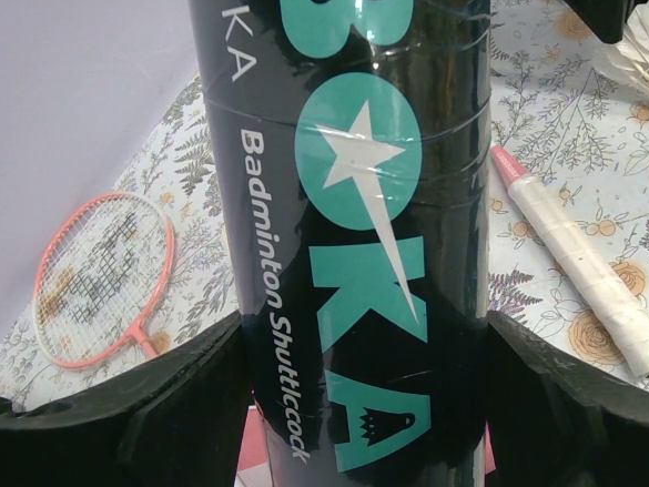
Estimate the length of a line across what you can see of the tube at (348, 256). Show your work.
Actual size ≈ 5.8 cm
Opposite edges: (231, 256), (486, 256)
Apparent size = 486 − 231 = 255 px
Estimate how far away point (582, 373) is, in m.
0.093
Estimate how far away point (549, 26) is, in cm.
44.1
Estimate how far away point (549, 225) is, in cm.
33.8
